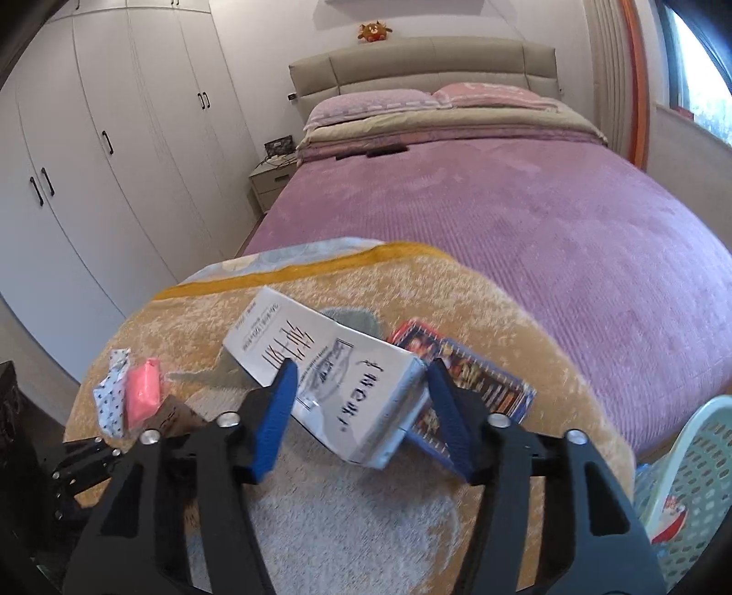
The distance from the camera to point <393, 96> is 119.0 cm.
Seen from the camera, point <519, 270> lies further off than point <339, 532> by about 36.0 cm.
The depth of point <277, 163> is 177.2 cm.
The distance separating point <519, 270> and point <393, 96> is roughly 122.9 cm.
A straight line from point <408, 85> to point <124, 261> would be 181.9 cm long.
